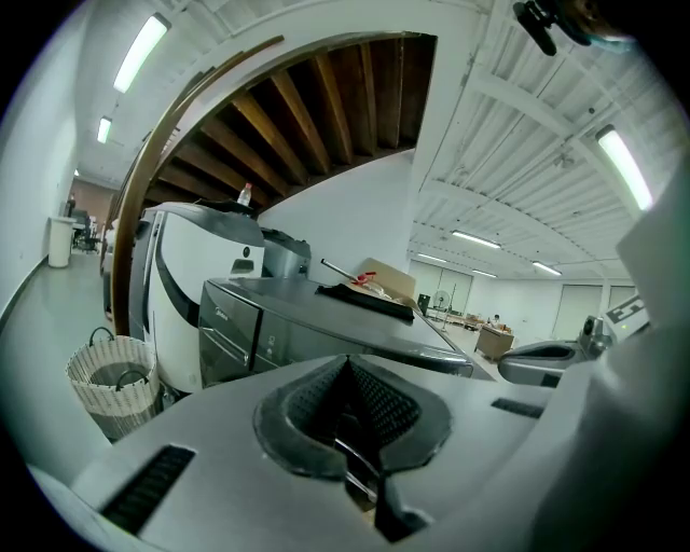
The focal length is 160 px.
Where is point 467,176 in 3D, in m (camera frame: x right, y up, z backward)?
(1.582, 1.290, -1.632)

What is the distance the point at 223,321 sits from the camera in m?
0.286

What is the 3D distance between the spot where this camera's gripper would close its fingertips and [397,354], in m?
0.154

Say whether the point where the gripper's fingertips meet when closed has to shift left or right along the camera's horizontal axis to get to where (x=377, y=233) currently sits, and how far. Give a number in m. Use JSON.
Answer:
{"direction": "right", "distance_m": 0.336}

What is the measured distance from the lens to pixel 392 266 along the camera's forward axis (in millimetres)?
1720

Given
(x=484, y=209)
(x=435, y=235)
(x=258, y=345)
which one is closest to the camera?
(x=258, y=345)

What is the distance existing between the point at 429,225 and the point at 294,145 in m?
3.609

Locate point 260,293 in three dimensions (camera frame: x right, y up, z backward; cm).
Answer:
(-19.4, -4.2, -34.5)

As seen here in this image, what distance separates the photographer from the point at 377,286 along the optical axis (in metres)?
1.109

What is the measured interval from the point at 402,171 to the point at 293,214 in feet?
4.333

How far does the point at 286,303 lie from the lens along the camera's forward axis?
12.99 inches

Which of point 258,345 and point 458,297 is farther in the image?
point 458,297

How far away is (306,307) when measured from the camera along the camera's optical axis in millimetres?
343

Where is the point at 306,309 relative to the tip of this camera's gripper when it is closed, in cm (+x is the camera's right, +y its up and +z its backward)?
(-8.8, -1.9, -21.8)

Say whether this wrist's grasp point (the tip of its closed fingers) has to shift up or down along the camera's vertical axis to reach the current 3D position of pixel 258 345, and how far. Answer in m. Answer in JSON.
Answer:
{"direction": "down", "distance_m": 0.077}

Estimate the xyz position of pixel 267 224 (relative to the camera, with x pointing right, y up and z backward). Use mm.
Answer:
(-937, 611, -1813)

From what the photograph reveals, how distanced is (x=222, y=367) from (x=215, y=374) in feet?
0.171

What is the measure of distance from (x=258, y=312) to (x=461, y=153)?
7.207 feet

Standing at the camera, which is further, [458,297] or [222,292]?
[458,297]

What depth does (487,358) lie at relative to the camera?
2609 mm

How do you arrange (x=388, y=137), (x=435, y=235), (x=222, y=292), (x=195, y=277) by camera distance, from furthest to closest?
(x=435, y=235)
(x=388, y=137)
(x=195, y=277)
(x=222, y=292)

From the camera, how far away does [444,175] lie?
1.789m

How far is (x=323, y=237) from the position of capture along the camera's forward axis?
5.712ft

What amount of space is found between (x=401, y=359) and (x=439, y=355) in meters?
0.071

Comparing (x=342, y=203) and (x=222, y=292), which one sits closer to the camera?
(x=222, y=292)

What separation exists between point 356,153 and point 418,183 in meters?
0.968

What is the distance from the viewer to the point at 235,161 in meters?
1.025
